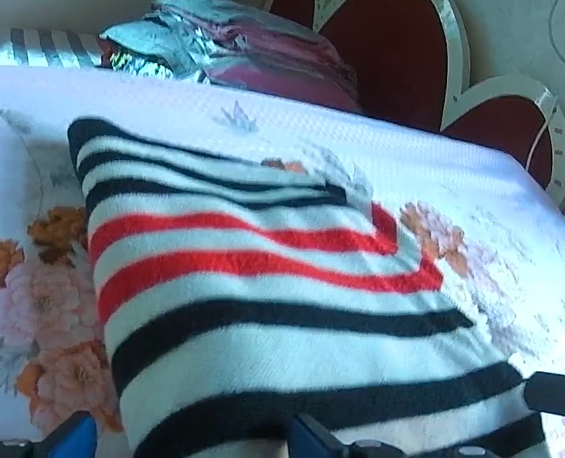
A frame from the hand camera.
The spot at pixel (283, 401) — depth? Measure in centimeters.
16.1 cm.
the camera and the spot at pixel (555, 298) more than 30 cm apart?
yes
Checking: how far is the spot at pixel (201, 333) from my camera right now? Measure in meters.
Its depth is about 0.174 m.
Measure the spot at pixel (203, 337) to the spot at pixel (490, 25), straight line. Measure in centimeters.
Best guess: 137.2 cm.
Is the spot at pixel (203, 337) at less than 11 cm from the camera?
no
